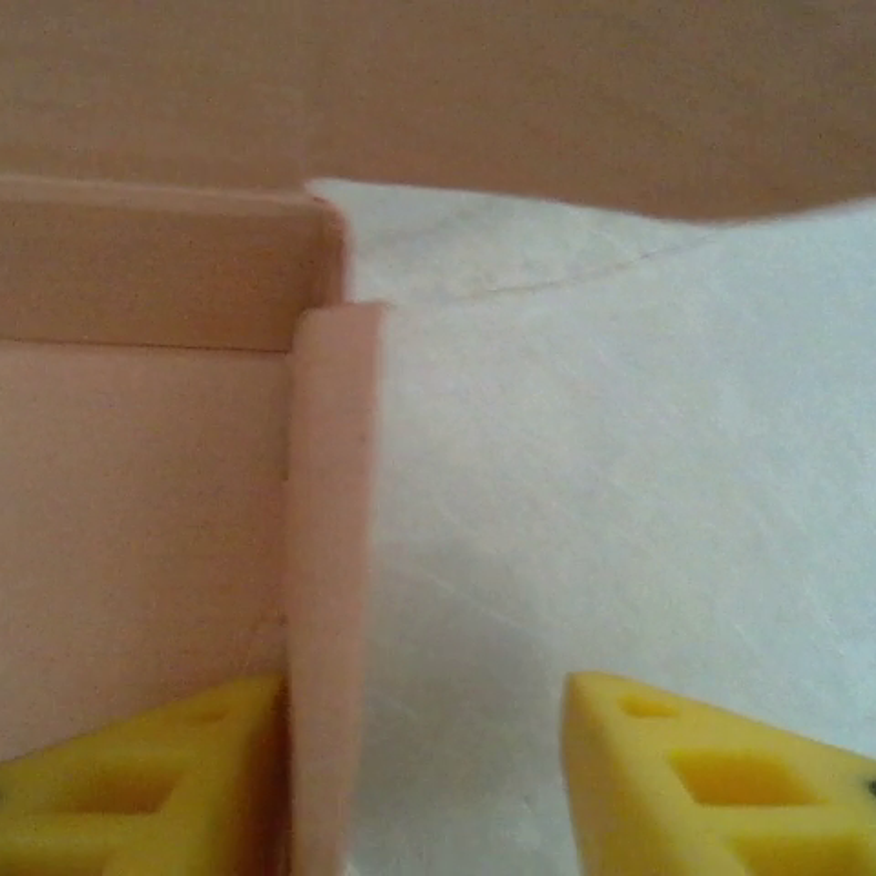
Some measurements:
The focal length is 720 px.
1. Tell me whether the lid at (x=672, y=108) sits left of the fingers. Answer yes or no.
no
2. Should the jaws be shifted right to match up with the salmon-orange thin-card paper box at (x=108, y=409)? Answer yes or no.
no
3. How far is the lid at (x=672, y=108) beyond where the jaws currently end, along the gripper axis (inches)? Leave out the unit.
2.1
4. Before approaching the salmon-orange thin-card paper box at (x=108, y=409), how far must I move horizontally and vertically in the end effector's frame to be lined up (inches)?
1.6 left, then 1.4 up
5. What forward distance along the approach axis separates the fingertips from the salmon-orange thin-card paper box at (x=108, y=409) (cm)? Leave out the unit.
1.8
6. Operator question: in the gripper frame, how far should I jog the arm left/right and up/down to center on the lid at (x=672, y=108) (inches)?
1.5 right, then 2.8 up
